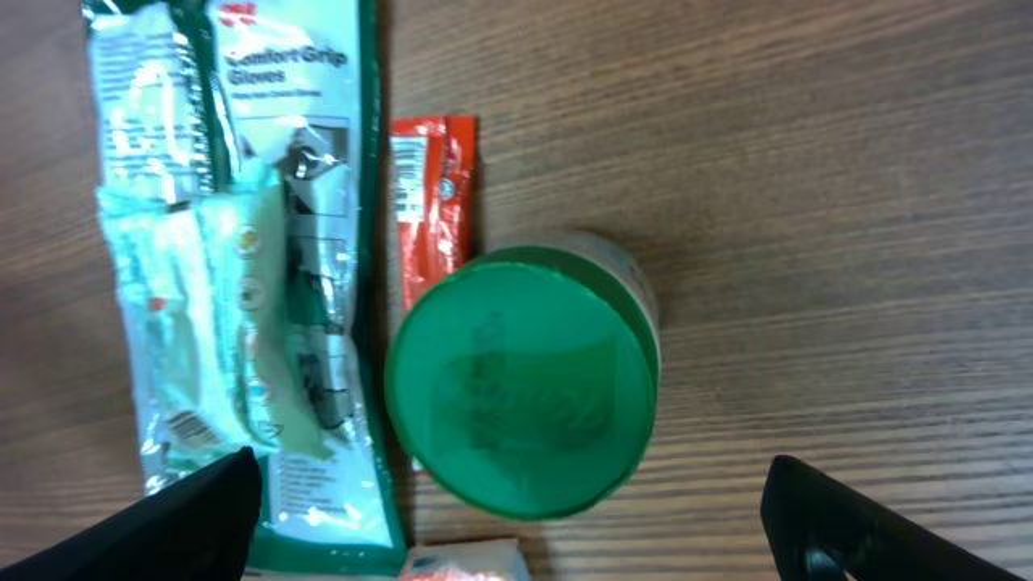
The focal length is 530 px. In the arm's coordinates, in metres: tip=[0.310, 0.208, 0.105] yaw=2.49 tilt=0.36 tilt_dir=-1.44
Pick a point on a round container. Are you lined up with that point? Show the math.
Round container: at (525, 355)
Spot straight below the gripper: (542, 418)
Gap right in the image ≈ -0.004 m
Gap up in the image ≈ 0.016 m
Image right, in the arm's axes = (cos(yaw), sin(yaw)) = (cos(2.49), sin(2.49)) = (-0.795, 0.606)
Image up, in the arm's axes = (-sin(yaw), cos(yaw)) = (-0.606, -0.795)
Move = gap right * image right + gap up * image up = -0.004 * (-0.795, 0.606) + 0.016 * (-0.606, -0.795) = (-0.007, -0.015) m
Goal = tip + move = (0.310, 0.208) + (-0.007, -0.015) = (0.303, 0.193) m
Distance to move = sqrt((-0.007)^2 + (-0.015)^2) = 0.017 m
Lined up (within 0.02 m)? 0.017 < 0.02, so yes
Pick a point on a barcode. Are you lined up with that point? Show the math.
Barcode: at (407, 146)
Spot straight below the gripper: (542, 418)
Gap right in the image ≈ -0.068 m
Gap up in the image ≈ 0.070 m
Image right, in the arm's axes = (cos(yaw), sin(yaw)) = (cos(2.49), sin(2.49)) = (-0.795, 0.606)
Image up, in the arm's axes = (-sin(yaw), cos(yaw)) = (-0.606, -0.795)
Move = gap right * image right + gap up * image up = -0.068 * (-0.795, 0.606) + 0.070 * (-0.606, -0.795) = (0.012, -0.097) m
Goal = tip + move = (0.310, 0.208) + (0.012, -0.097) = (0.322, 0.111) m
Distance to move = sqrt(0.012^2 + (-0.097)^2) = 0.098 m
Lined up (within 0.02 m)? 0.098 >= 0.02, so no
